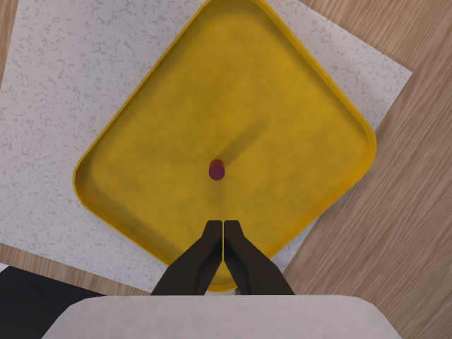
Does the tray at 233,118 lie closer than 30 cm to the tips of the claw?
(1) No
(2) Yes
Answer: 2
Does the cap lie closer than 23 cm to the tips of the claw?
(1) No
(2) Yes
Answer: 2
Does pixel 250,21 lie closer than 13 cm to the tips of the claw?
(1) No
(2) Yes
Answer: 1
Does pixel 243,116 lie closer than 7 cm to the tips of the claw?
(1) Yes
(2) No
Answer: 2
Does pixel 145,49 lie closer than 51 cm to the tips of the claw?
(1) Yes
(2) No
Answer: 1
